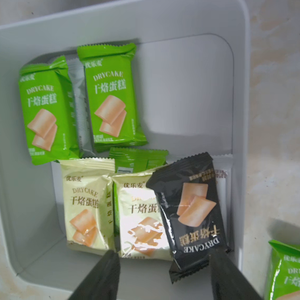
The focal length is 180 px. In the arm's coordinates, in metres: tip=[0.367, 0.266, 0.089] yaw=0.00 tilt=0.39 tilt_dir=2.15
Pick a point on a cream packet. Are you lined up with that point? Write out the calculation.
Cream packet: at (143, 216)
Going straight down, the gripper lands at: (177, 216)
Gap right in the picture ≈ -0.027 m
Gap up in the picture ≈ -0.005 m
Picture right, in the arm's axes = (cos(yaw), sin(yaw)) = (cos(0.00), sin(0.00)) = (1.000, 0.000)
Picture up, in the arm's axes = (-sin(yaw), cos(yaw)) = (0.000, 1.000)
Move = gap right * picture right + gap up * picture up = -0.027 * (1.000, 0.000) + (-0.005) * (0.000, 1.000) = (-0.027, -0.005) m
Goal = tip + move = (0.367, 0.266) + (-0.027, -0.005) = (0.340, 0.261) m
Length of the move = sqrt((-0.027)^2 + (-0.005)^2) = 0.027 m
Lined up (within 0.02 m)? 0.027 >= 0.02, so no
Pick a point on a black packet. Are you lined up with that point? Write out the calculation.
Black packet: at (193, 202)
Going straight down, the gripper lands at: (177, 216)
Gap right in the picture ≈ 0.011 m
Gap up in the picture ≈ 0.010 m
Picture right, in the arm's axes = (cos(yaw), sin(yaw)) = (cos(0.00), sin(0.00)) = (1.000, 0.000)
Picture up, in the arm's axes = (-sin(yaw), cos(yaw)) = (0.000, 1.000)
Move = gap right * picture right + gap up * picture up = 0.011 * (1.000, 0.000) + 0.010 * (0.000, 1.000) = (0.011, 0.010) m
Goal = tip + move = (0.367, 0.266) + (0.011, 0.010) = (0.378, 0.276) m
Length of the move = sqrt(0.011^2 + 0.010^2) = 0.015 m
Lined up (within 0.02 m)? 0.015 < 0.02, so yes
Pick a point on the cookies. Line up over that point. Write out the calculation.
Cookies: at (108, 94)
Going straight down, the gripper lands at: (177, 216)
Gap right in the picture ≈ -0.060 m
Gap up in the picture ≈ 0.084 m
Picture right, in the arm's axes = (cos(yaw), sin(yaw)) = (cos(0.00), sin(0.00)) = (1.000, 0.000)
Picture up, in the arm's axes = (-sin(yaw), cos(yaw)) = (0.000, 1.000)
Move = gap right * picture right + gap up * picture up = -0.060 * (1.000, 0.000) + 0.084 * (0.000, 1.000) = (-0.060, 0.084) m
Goal = tip + move = (0.367, 0.266) + (-0.060, 0.084) = (0.307, 0.350) m
Length of the move = sqrt((-0.060)^2 + 0.084^2) = 0.103 m
Lined up before the move (within 0.02 m)? 0.103 >= 0.02, so no
